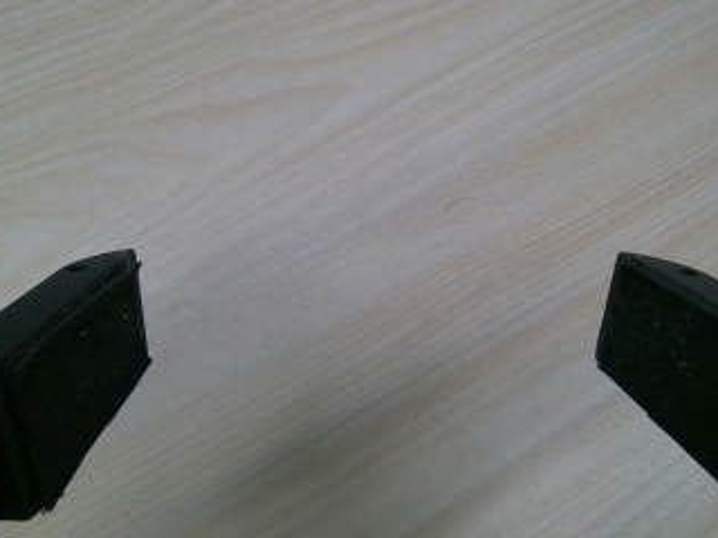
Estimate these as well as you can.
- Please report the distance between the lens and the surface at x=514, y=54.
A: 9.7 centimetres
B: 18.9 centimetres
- B: 18.9 centimetres
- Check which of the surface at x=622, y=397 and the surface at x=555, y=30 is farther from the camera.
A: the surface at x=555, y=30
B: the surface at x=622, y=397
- A: the surface at x=555, y=30
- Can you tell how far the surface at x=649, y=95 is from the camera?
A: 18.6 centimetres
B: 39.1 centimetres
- A: 18.6 centimetres
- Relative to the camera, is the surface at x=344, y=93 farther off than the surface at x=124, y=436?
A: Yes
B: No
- A: Yes
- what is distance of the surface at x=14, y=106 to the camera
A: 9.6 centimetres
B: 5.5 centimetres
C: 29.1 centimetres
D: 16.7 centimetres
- D: 16.7 centimetres
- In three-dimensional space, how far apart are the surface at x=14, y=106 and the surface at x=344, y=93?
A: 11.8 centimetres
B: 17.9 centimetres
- A: 11.8 centimetres
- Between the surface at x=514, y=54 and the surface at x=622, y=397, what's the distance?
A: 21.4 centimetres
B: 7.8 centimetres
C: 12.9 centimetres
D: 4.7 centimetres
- C: 12.9 centimetres
